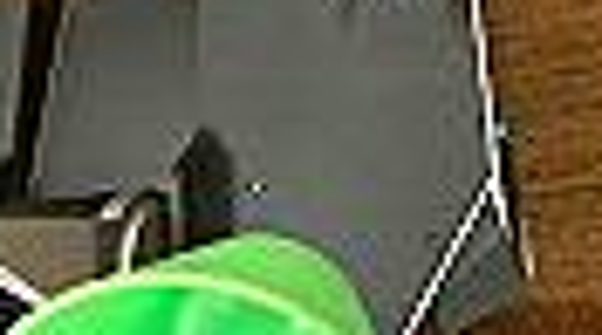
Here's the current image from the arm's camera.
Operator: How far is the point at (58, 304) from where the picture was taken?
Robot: 0.128 m
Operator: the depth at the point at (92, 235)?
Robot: 0.386 m
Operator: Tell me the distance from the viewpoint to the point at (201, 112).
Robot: 0.506 m
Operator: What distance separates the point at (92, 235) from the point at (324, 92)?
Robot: 0.202 m
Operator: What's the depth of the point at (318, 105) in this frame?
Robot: 0.476 m
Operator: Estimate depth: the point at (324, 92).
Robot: 0.477 m
